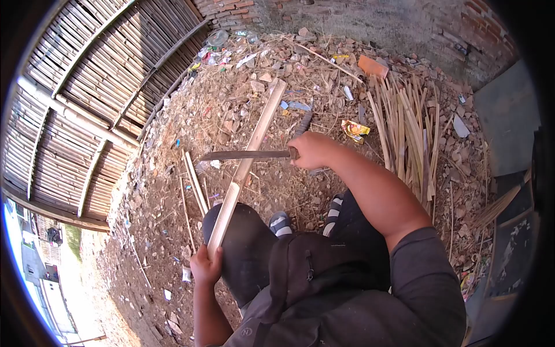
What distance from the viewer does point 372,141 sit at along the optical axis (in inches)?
31.11

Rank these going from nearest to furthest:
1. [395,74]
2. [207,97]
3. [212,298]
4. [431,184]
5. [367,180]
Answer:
1. [367,180]
2. [212,298]
3. [431,184]
4. [395,74]
5. [207,97]

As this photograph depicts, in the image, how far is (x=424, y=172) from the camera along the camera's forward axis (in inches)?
22.80

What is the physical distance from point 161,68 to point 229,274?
1.73m

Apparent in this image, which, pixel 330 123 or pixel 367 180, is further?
pixel 330 123

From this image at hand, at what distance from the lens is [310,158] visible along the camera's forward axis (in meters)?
0.39

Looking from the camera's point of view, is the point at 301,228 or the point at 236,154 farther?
the point at 301,228

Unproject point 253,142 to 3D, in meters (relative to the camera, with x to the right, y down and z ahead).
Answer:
(-0.053, -0.072, 0.445)

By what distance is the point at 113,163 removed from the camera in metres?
1.17

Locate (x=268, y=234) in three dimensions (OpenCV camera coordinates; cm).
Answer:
(-1.9, 17.8, 47.4)

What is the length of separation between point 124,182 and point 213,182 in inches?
41.78

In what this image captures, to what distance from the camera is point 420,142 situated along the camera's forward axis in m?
0.62

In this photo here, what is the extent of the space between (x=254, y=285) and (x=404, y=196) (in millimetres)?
399

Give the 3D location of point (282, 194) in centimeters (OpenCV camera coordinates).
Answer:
(3.7, 11.4, 84.7)

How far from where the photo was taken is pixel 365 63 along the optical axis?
0.82m

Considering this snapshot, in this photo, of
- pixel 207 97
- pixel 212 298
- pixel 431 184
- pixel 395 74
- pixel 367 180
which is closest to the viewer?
pixel 367 180

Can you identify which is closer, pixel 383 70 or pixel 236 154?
pixel 236 154

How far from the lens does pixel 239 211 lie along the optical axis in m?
0.47

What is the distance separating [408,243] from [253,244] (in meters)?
0.36

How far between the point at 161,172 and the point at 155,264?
68.6 centimetres

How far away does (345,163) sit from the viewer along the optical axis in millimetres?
337

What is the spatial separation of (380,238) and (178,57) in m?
1.98

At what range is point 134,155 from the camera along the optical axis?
1.26 meters
